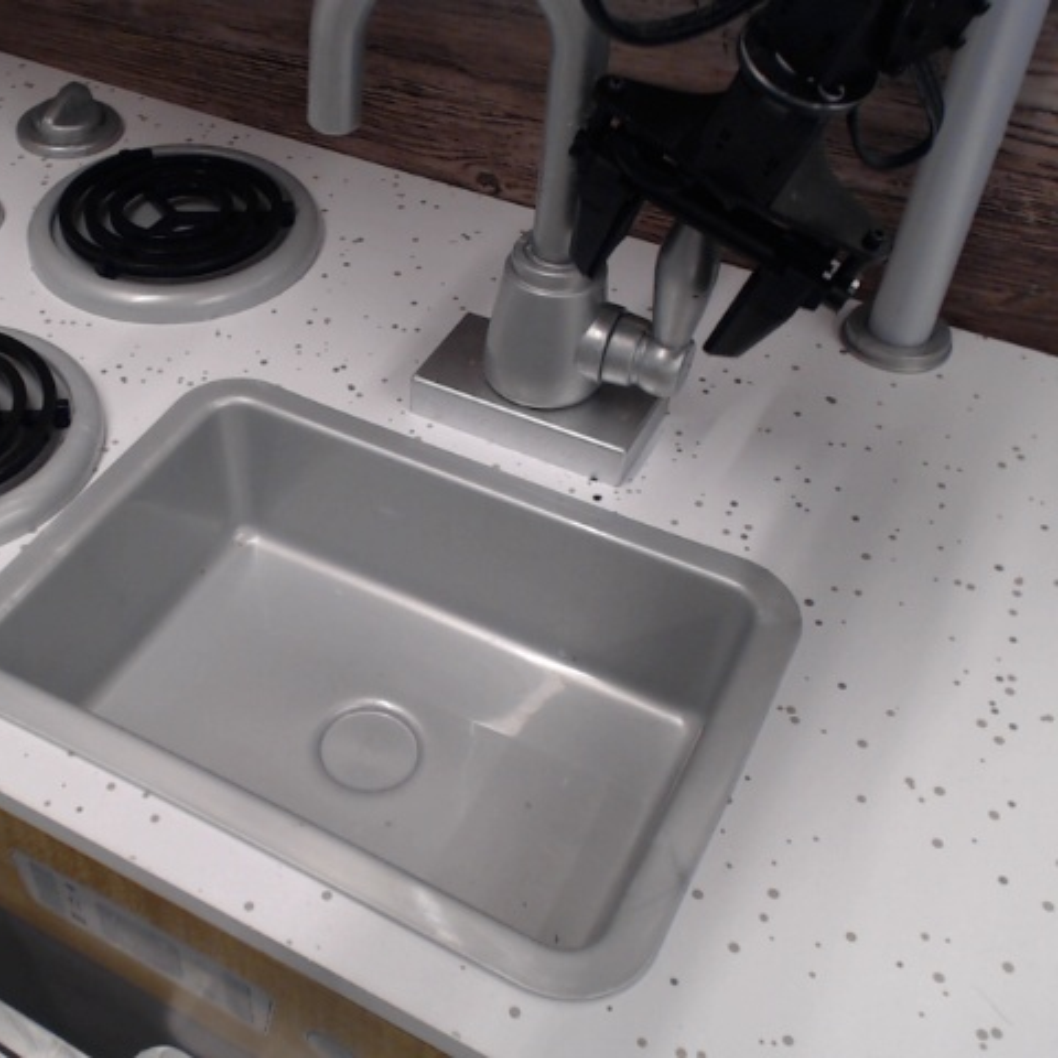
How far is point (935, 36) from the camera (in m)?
0.35
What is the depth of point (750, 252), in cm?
42.8
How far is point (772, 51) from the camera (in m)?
0.37
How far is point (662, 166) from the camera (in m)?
0.43
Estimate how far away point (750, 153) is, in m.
0.39
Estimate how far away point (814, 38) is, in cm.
35.5
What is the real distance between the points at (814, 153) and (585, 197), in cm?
7.1
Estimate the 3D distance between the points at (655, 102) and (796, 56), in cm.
5.9
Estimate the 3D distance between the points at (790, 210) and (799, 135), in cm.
3.0
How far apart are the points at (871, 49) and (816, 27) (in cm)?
1.7
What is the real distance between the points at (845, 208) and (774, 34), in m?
0.07
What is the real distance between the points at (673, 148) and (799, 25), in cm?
5.8
